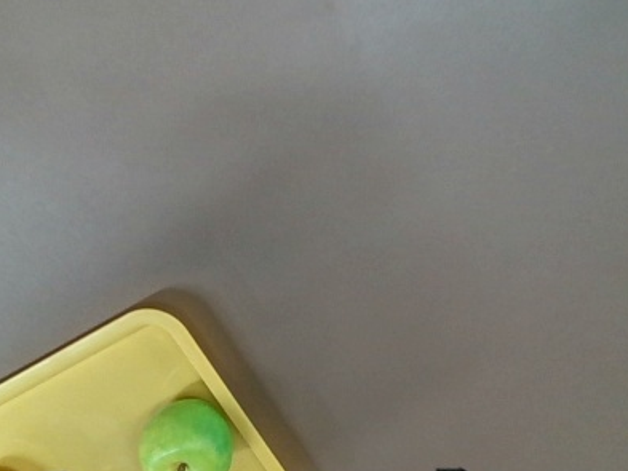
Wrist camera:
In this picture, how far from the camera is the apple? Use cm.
50 centimeters
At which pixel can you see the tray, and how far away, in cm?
(83, 399), 57 centimeters
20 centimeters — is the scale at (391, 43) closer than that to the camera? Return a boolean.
This image doesn't seem to have a scale in it.
